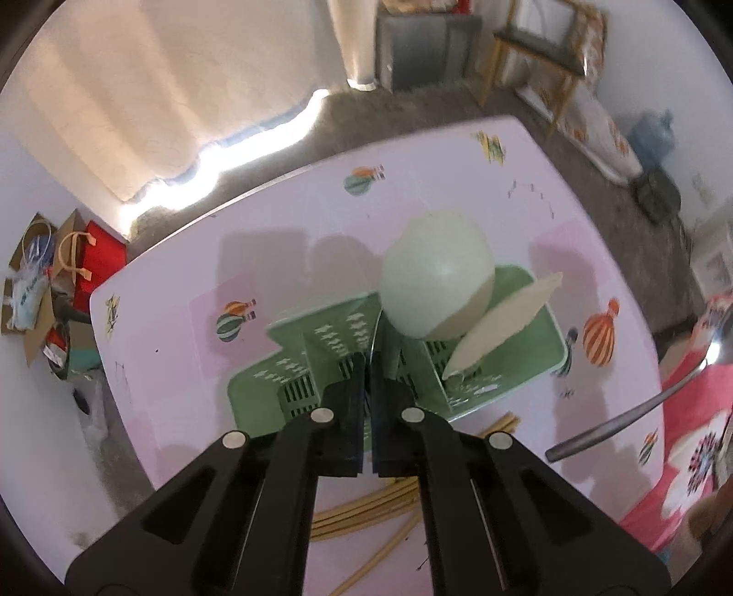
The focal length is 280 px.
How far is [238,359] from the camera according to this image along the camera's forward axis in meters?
0.26

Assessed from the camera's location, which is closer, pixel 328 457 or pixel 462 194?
pixel 328 457

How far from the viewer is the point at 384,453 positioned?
69mm

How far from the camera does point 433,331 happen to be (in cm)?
10.8

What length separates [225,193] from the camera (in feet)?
3.03

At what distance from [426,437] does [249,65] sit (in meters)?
1.20

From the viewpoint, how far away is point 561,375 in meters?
0.24

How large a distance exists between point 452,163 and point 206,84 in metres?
1.00

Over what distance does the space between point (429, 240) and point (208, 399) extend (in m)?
0.27

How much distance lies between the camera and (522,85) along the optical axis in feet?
3.72

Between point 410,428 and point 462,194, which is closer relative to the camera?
point 410,428

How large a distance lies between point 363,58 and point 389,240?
1.19 metres

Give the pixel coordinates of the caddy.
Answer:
(321,339)

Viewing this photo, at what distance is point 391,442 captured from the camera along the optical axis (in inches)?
2.87

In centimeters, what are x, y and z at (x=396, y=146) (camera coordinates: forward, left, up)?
(33.4, -3.4, 19.4)

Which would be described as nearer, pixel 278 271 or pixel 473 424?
pixel 473 424

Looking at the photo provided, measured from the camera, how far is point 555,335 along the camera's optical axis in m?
0.12

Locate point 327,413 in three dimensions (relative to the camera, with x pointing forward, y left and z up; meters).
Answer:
(0.080, 0.013, -0.036)

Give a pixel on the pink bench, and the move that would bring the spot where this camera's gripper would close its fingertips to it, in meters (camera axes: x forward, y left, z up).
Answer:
[541, 193], offset (0.178, -0.228, 0.170)
